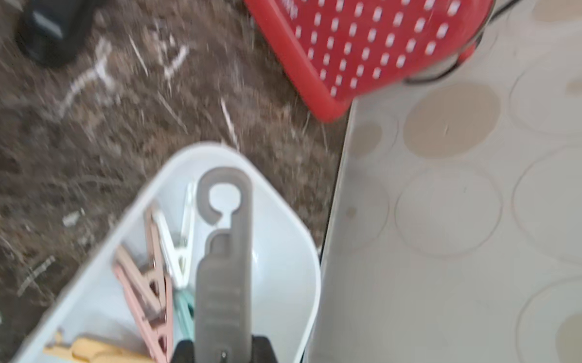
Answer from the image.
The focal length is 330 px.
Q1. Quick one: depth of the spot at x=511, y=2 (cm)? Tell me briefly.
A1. The z-distance from the camera to the spot at x=511, y=2 is 39.2 cm.

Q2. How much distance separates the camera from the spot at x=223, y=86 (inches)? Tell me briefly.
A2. The distance from the camera to the spot at x=223, y=86 is 12.2 in.

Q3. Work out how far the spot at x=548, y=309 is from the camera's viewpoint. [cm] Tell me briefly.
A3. From the lens, the spot at x=548, y=309 is about 31.5 cm away.

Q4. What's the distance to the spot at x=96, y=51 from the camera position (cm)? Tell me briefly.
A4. From the viewpoint of this photo, the spot at x=96, y=51 is 22.0 cm away.

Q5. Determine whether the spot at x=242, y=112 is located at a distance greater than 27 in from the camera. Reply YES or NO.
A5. NO

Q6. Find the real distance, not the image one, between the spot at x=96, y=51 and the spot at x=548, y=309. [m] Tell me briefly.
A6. The 3D distance between the spot at x=96, y=51 and the spot at x=548, y=309 comes to 0.406 m.

